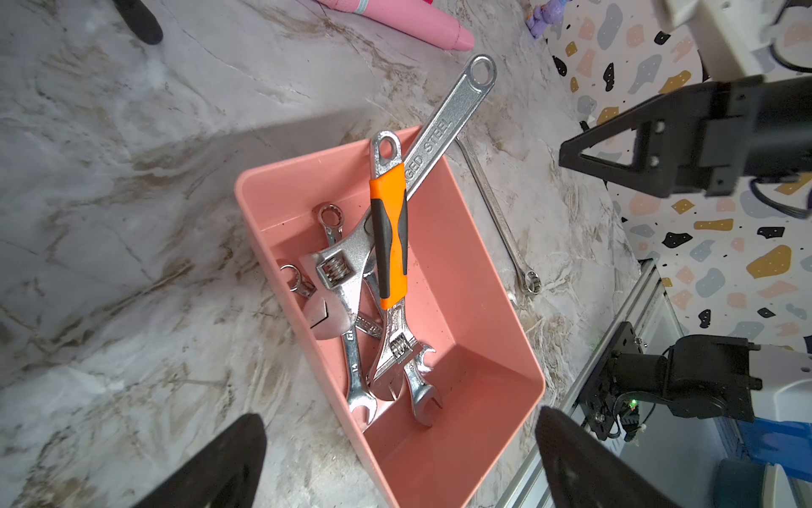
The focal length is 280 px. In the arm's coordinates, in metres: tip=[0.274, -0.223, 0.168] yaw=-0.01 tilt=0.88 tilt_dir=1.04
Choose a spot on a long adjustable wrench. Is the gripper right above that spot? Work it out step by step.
Long adjustable wrench: pixel (334, 267)
Where the gripper would land: (334, 394)
Offset right in the picture ≈ 0.010 m
Offset up in the picture ≈ 0.078 m
Picture right, in the arm's axes = (cos(yaw), sin(yaw)) = (cos(-0.01), sin(-0.01)) = (1.000, -0.010)
Picture up, in the arm's axes = (-sin(yaw), cos(yaw)) = (0.010, 1.000)
Move = offset right × picture right + offset up × picture up = 0.010 × (1.000, -0.010) + 0.078 × (0.010, 1.000) = (0.011, 0.078) m
Target = tip + move = (0.274, -0.223) + (0.011, 0.078) = (0.285, -0.145) m
Length of the move = √(0.011² + 0.078²) = 0.079 m
Lined up (within 0.02 m)? 0.079 ≥ 0.02, so no
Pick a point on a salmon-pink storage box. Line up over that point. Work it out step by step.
Salmon-pink storage box: pixel (426, 466)
Where the gripper would land: (334, 394)
Offset right in the picture ≈ 0.093 m
Offset up in the picture ≈ -0.063 m
Picture right, in the arm's axes = (cos(yaw), sin(yaw)) = (cos(-0.01), sin(-0.01)) = (1.000, -0.010)
Picture up, in the arm's axes = (-sin(yaw), cos(yaw)) = (0.010, 1.000)
Move = offset right × picture right + offset up × picture up = 0.093 × (1.000, -0.010) + (-0.063) × (0.010, 1.000) = (0.092, -0.064) m
Target = tip + move = (0.274, -0.223) + (0.092, -0.064) = (0.366, -0.287) m
Length of the move = √(0.092² + (-0.064)²) = 0.112 m
Already lined up (within 0.02 m)? 0.112 ≥ 0.02, so no
